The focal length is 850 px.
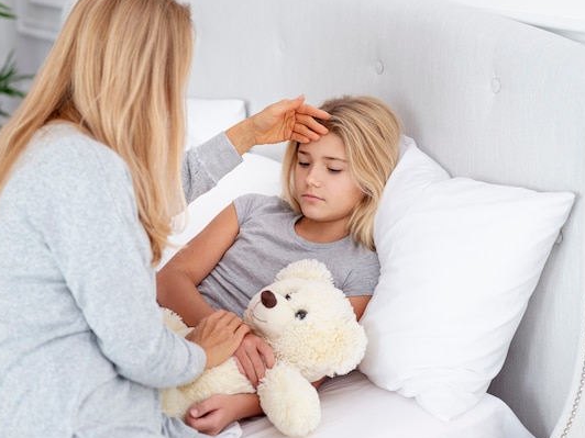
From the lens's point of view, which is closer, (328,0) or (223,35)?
(328,0)

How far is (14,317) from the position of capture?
1.12m

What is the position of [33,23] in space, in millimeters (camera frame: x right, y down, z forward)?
(-1165, -880, 3830)

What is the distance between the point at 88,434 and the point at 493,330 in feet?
2.29

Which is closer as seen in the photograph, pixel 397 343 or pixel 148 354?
pixel 148 354

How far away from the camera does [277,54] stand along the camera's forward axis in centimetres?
232

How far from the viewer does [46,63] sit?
1225mm

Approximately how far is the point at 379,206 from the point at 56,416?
79 cm

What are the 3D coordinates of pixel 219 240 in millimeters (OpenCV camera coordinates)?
(-153, 46, 1778)

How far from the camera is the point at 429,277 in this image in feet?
4.84

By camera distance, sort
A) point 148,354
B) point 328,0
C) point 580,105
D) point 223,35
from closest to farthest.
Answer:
point 148,354 < point 580,105 < point 328,0 < point 223,35

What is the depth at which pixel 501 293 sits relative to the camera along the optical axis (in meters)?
1.43

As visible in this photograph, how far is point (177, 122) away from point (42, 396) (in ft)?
1.40

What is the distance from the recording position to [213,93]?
2.58 metres

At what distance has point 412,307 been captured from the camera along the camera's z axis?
58.2 inches

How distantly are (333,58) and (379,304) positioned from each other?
793 mm

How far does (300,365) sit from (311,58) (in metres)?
0.99

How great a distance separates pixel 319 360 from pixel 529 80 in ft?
2.04

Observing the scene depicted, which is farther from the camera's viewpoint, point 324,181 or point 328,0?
point 328,0

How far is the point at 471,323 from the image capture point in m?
1.44

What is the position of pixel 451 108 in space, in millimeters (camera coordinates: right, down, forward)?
(320, -224, 1708)

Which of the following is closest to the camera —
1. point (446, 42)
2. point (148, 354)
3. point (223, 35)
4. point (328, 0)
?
point (148, 354)

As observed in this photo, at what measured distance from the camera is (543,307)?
1.50 m
